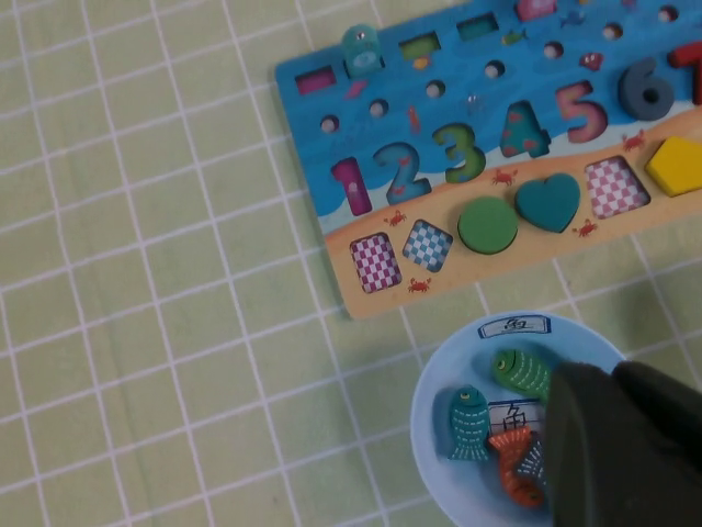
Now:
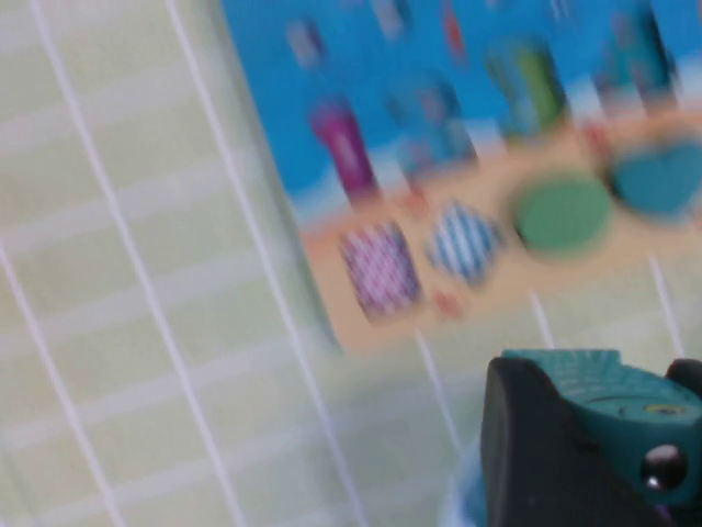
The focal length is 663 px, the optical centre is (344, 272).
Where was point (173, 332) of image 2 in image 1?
[241, 310]
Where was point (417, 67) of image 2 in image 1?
[395, 146]
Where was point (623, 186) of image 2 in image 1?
[525, 208]
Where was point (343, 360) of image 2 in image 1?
[351, 327]
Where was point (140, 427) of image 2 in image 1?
[214, 375]
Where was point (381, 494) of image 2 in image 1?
[377, 423]
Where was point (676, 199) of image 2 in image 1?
[559, 215]
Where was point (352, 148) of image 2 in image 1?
[357, 193]
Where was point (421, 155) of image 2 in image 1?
[399, 195]
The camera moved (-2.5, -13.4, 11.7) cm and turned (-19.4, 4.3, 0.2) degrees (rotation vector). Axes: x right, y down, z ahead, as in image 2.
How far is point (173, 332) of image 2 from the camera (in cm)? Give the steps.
Match in image 1: (241, 310)
Lens distortion: small
With the camera's turn undone = (241, 310) rotated by (19.4, -4.3, -0.2) degrees = (183, 80)
Parallax in y = 80 - 332 = -252 px
Pixels from centre = 80 - 272 = -192 px
Depth = (focal length × move down - pixels from centre × move ahead) / parallax = (663 × (-13.4) - (-192) × 11.7) / (-252) = (-8884.2 - (-2246.4)) / (-252) = -6637.8 / (-252) = 26.3 cm
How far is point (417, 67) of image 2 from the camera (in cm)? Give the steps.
Match in image 1: (395, 146)
Lens distortion: small
With the camera's turn undone = (395, 146) rotated by (19.4, -4.3, -0.2) degrees = (347, -113)
Parallax in y = -113 - 67 = -180 px
Pixels from centre = -113 - 272 = -385 px
Depth = (focal length × move down - pixels from centre × move ahead) / parallax = (663 × (-13.4) - (-385) × 11.7) / (-180) = (-8884.2 - (-4504.5)) / (-180) = -4379.7 / (-180) = 24.3 cm
